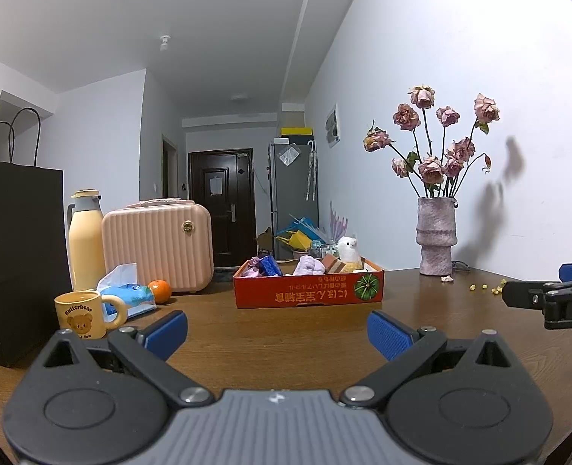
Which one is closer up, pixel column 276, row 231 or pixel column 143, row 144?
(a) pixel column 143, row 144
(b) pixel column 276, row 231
a
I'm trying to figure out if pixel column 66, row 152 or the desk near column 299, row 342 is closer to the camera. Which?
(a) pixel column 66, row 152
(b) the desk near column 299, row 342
b
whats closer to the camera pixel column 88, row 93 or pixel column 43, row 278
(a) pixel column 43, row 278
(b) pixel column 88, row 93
a
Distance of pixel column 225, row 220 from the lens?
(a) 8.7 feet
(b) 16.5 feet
b
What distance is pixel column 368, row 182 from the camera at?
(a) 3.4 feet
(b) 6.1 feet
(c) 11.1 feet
b
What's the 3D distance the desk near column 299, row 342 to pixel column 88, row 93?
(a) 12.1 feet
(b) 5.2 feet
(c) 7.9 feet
a
